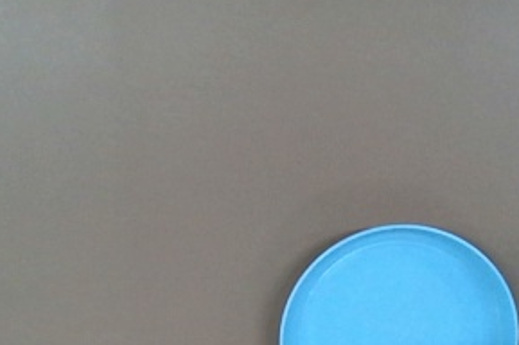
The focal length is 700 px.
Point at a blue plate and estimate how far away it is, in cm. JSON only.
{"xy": [401, 320], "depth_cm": 59.1}
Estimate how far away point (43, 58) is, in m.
0.550
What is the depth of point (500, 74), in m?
0.553
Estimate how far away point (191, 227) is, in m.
0.579
